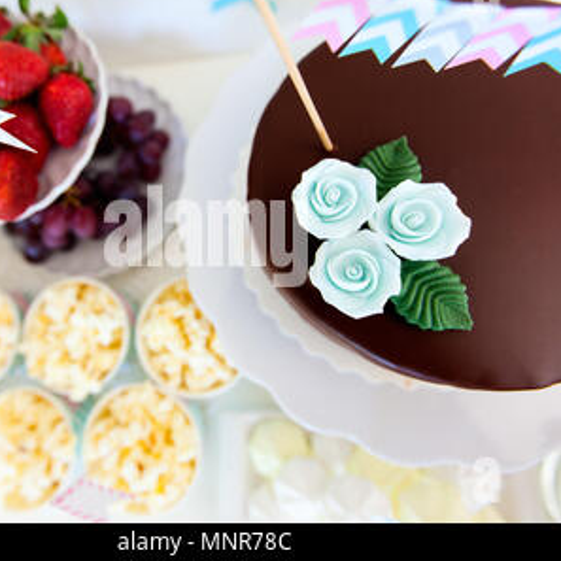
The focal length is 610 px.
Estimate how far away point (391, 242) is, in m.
0.293
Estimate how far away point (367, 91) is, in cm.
35.1
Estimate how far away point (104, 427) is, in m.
0.455
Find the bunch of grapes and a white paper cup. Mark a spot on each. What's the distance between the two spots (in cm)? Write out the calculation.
Bunch of grapes: at (99, 184), depth ≈ 46.9 cm
White paper cup: at (191, 420), depth ≈ 46.1 cm
Gap in the image plane ≈ 19.2 cm
Depth gap = 46.9 - 46.1 = 0.8 cm
Straight-line distance = √(gap in the image plane² + depth gap²) = √(19.2² + 0.8²) = 19.2 cm
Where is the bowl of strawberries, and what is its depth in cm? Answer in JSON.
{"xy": [8, 84], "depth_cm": 36.3}
